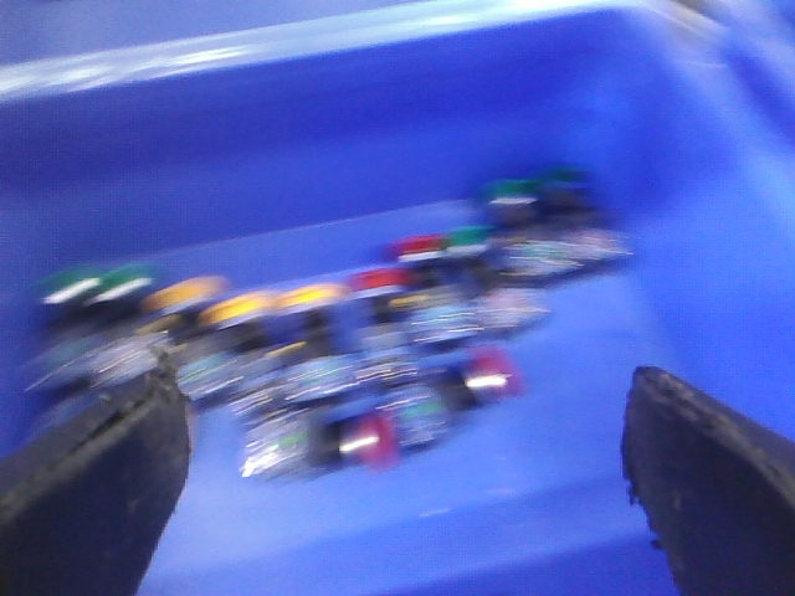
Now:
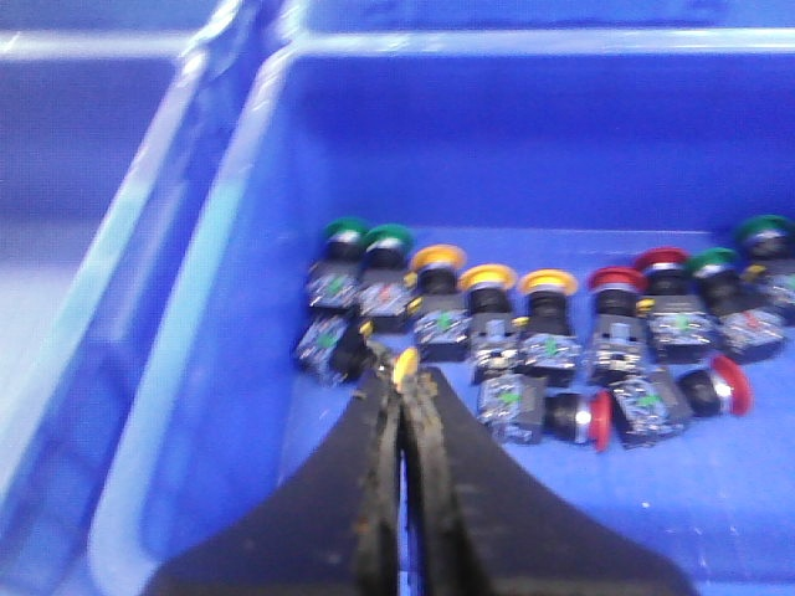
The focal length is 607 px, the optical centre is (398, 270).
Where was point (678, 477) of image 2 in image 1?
[459, 477]
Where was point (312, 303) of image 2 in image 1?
[31, 388]
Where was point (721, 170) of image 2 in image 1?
[460, 144]
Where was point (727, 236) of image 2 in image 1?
[483, 200]
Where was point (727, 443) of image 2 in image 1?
[500, 427]
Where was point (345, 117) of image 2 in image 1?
[9, 161]
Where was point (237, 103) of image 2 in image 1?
out of view
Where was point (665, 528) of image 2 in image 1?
[451, 536]
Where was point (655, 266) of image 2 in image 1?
[413, 256]
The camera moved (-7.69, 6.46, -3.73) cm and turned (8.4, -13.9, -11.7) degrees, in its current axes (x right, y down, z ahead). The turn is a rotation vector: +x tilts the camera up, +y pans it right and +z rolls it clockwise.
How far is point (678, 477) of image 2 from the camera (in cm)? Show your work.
Match in image 1: (459, 477)
Lens distortion: small
Corrected for the turn = (459, 477) rotated by (-8.4, 13.9, 11.7) degrees = (564, 621)
Disparity in y = 621 - 477 = 144 px
Pixels from centre = 621 - 270 = 351 px
Depth = (focal length · move down - pixels from centre · move ahead) / disparity = (607 · 6.46 - 351 · (-3.73)) / 144 = (3921.22 - (-1309.23)) / 144 = 5230.45 / 144 = 36.3 cm
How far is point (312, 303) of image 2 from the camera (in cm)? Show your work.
Match in image 1: (31, 388)
Lens distortion: small
Corrected for the turn = (31, 388) rotated by (-8.4, 13.9, 11.7) degrees = (179, 407)
Disparity in x = 179 - 312 = -133 px
Pixels from centre = 179 - 398 = -219 px
Depth = (focal length · move right - pixels from centre · move ahead) / disparity = (607 · (-7.69) - (-219) · (-3.73)) / (-133) = (-4667.83 - 816.87) / (-133) = -5484.7 / (-133) = 41.2 cm
